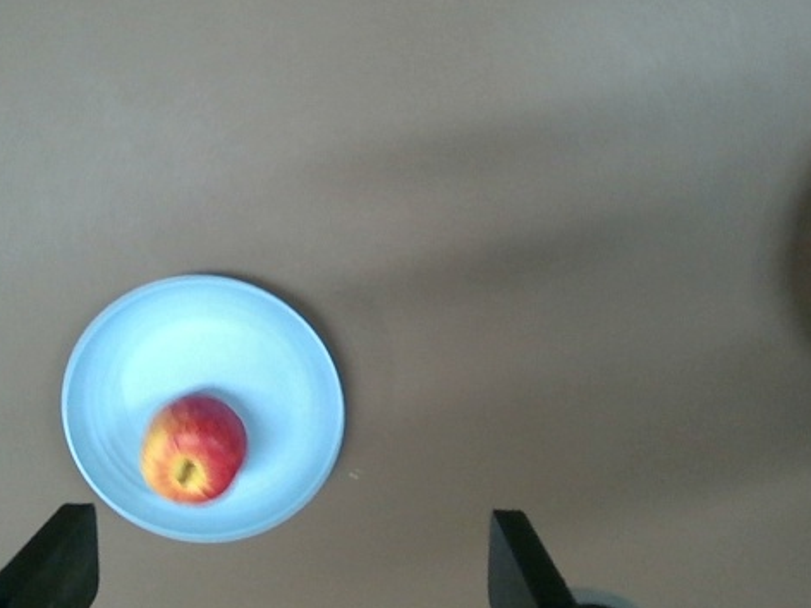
claw tip to the blue plate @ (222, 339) distance = 33 cm
forward gripper travel left to the apple = 27 cm
the apple lateral side vs the fingertips = left
